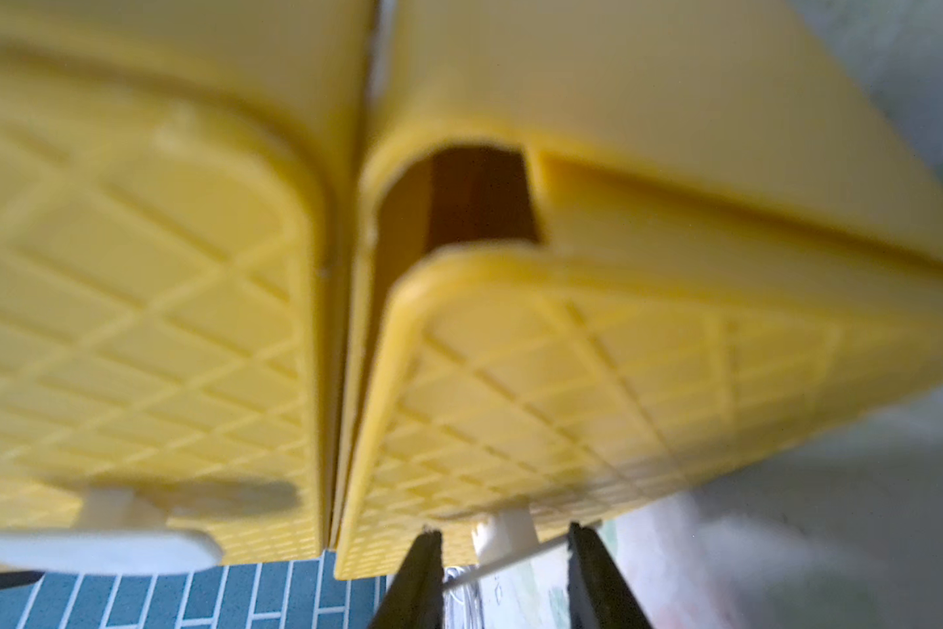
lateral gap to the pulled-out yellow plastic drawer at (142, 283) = 3 centimetres to the left
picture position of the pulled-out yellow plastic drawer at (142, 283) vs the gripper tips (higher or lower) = higher
